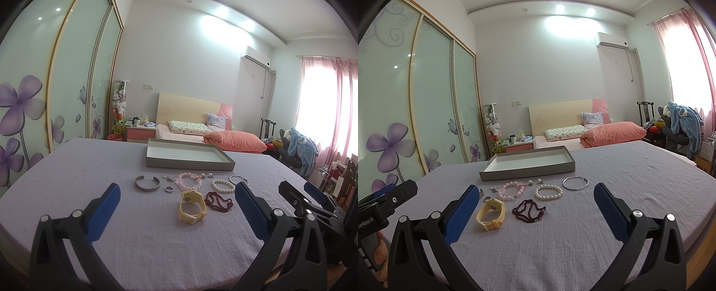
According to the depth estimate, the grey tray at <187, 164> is 45 cm from the camera.
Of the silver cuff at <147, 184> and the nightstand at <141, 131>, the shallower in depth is the silver cuff.
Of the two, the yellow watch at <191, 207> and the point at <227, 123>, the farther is the point at <227, 123>.
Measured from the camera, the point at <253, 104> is 272 cm away.
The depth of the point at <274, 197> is 34 cm.
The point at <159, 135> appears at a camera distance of 191 cm.
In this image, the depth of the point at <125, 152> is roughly 50 cm.
